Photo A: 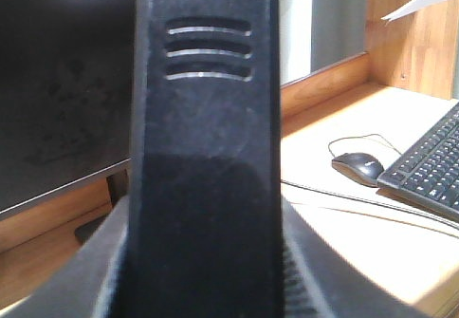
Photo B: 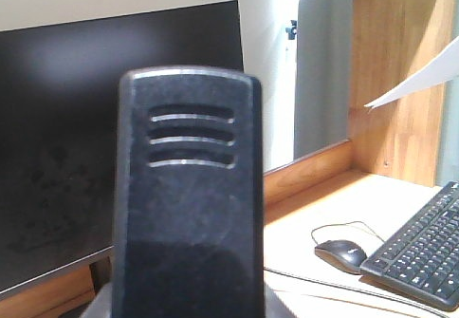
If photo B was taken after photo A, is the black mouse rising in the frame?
no
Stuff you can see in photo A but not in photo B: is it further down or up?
down
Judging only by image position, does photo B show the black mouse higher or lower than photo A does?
lower
